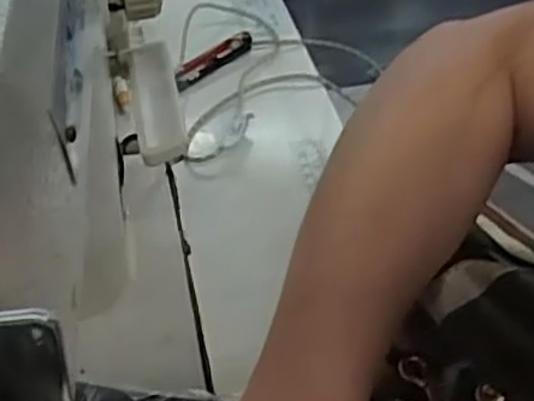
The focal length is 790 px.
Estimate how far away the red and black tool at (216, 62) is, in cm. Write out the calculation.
Edge pixels: (176, 82), (251, 36)
Actual size across the view ~ 6.1 cm
Size in pixels = sqrt((251 - 176)**2 + (82 - 36)**2) = 88 px
Depth = focal length * actual size / size in pixels = 790 * 6.1 / 88 = 54.8 cm
